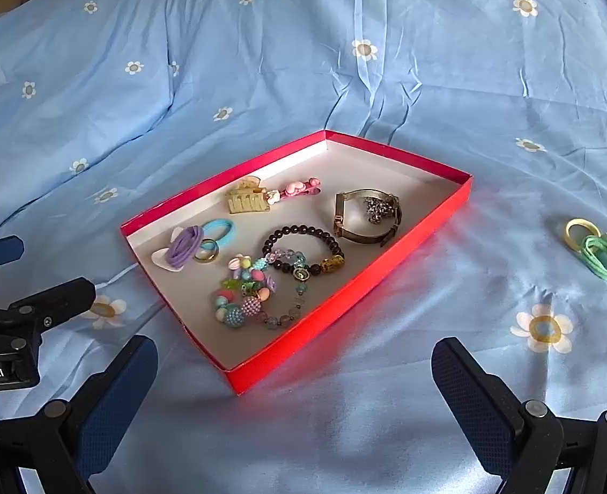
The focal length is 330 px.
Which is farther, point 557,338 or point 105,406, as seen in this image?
point 557,338

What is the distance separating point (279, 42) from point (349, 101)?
8.47 inches

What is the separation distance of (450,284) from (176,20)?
0.938m

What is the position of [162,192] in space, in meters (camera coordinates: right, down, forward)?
(-0.198, -0.076, 0.429)

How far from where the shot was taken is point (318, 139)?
1.382 feet

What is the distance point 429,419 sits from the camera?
13.6 cm

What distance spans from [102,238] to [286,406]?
11.16 inches

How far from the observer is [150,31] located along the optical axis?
0.711m

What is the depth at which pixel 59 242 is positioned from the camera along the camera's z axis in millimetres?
377

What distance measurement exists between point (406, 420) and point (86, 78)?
0.934 meters

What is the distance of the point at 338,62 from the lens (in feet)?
1.737

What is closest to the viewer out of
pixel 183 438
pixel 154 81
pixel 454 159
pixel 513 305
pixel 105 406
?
pixel 105 406

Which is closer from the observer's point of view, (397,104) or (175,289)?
(175,289)

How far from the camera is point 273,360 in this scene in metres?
0.176

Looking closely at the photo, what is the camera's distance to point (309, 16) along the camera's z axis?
20.81 inches

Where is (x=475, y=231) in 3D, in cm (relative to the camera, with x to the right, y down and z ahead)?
(14.9, -1.3, 25.9)

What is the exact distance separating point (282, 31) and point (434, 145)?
1.385ft

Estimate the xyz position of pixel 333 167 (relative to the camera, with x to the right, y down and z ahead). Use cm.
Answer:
(3.7, -9.5, 38.7)

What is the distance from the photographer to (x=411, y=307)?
8.04 inches

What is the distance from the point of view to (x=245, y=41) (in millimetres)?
624

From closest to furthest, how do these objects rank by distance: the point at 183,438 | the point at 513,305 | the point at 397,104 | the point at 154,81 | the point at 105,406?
the point at 105,406 → the point at 183,438 → the point at 513,305 → the point at 397,104 → the point at 154,81

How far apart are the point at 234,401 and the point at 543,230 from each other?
11.15 inches
